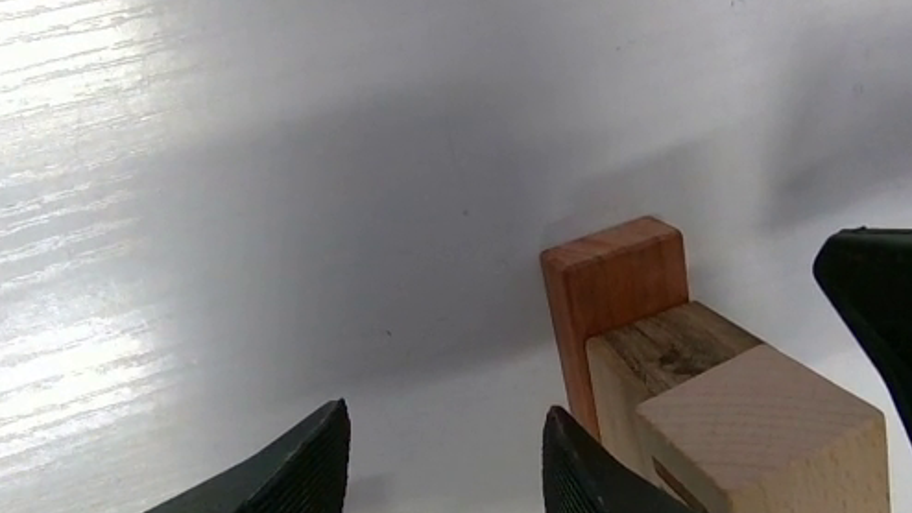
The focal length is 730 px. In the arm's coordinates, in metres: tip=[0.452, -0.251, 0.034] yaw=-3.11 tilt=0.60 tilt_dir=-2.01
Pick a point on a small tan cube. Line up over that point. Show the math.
Small tan cube: at (761, 443)
Spot straight below the gripper: (417, 370)
Error right in the image ≈ 0.041 m
Error up in the image ≈ 0.012 m (as if seen from straight overhead; perspective puts the point's pixel below the landing spot)
Image right, in the arm's axes = (cos(yaw), sin(yaw)) = (cos(-3.11), sin(-3.11)) = (-1.000, -0.032)
Image up, in the arm's axes = (-sin(yaw), cos(yaw)) = (0.032, -1.000)
Move = error right * image right + error up * image up = 0.041 * (-1.000, -0.032) + 0.012 * (0.032, -1.000) = (-0.041, -0.013) m
Goal = tip + move = (0.452, -0.251) + (-0.041, -0.013) = (0.411, -0.264) m
Length of the move = sqrt((-0.041)^2 + (-0.013)^2) = 0.043 m
Lined up already (within 0.02 m)? 0.043 >= 0.02, so no
